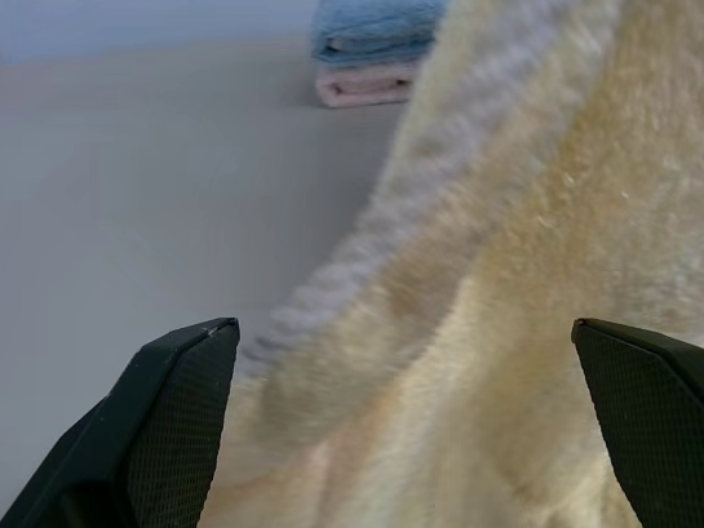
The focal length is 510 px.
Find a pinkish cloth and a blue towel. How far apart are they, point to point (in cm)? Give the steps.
Pinkish cloth: pixel (380, 84), depth: about 35.7 cm
Blue towel: pixel (368, 23), depth: about 32.1 cm
Difference in the image plane: about 2.6 cm
Depth difference = 35.7 - 32.1 = 3.6 cm
Straight-line distance = sqrt(difference in the image plane^2 + depth difference^2) = sqrt(2.6^2 + 3.6^2) = 4.4 cm
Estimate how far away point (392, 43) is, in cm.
33.2
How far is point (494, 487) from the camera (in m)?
0.139
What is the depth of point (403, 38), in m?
0.328
